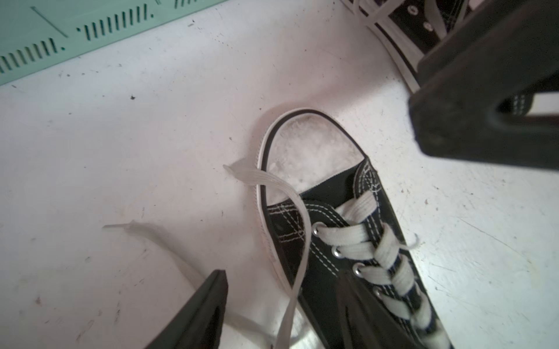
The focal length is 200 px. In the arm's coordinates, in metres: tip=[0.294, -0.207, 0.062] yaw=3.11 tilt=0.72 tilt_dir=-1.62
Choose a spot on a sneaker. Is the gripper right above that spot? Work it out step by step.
Sneaker: pixel (323, 188)
Going straight down, the gripper lands at: (279, 268)
Offset right in the picture: about 0.027 m
Offset up in the picture: about 0.045 m
Picture right, in the arm's axes = (cos(yaw), sin(yaw)) = (cos(3.11), sin(3.11)) = (-1.000, 0.032)
Picture up, in the arm's axes = (-sin(yaw), cos(yaw)) = (-0.032, -1.000)
Move = offset right * picture right + offset up * picture up = 0.027 * (-1.000, 0.032) + 0.045 * (-0.032, -1.000) = (-0.028, -0.044) m
New position = tip + move = (0.294, -0.207) + (-0.028, -0.044) = (0.266, -0.251) m
Length of the move = sqrt((-0.028)^2 + (-0.044)^2) = 0.052 m
Lined up (within 0.02 m)? 0.052 >= 0.02, so no
